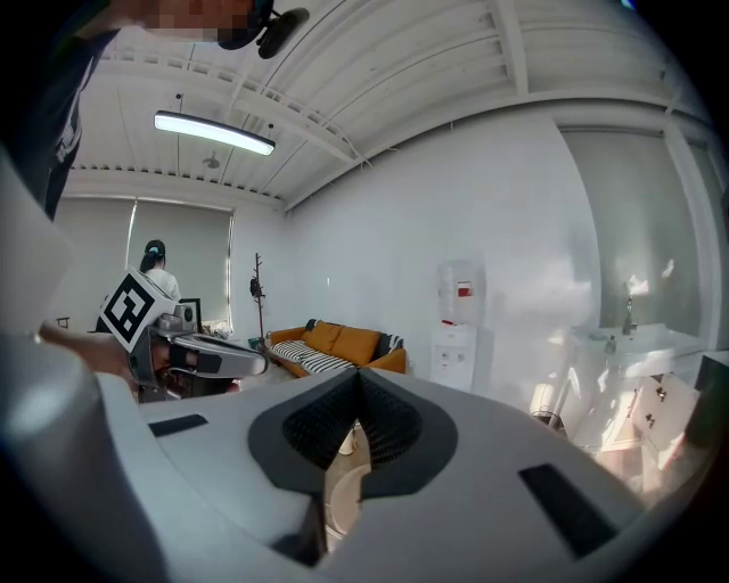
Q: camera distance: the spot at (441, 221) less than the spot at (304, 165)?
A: Yes.
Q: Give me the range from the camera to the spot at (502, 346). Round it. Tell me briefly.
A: The camera is 1.1 meters from the spot at (502, 346).
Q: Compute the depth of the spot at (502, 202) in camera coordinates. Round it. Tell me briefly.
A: The spot at (502, 202) sits about 1.1 meters away.
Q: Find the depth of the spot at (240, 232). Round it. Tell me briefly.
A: That's 2.7 meters.
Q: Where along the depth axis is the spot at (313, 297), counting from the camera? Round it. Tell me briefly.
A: Somewhere near 2.7 meters.
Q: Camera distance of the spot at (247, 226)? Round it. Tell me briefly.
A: Somewhere near 2.8 meters.
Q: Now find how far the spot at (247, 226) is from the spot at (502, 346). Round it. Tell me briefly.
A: Around 4.0 meters.
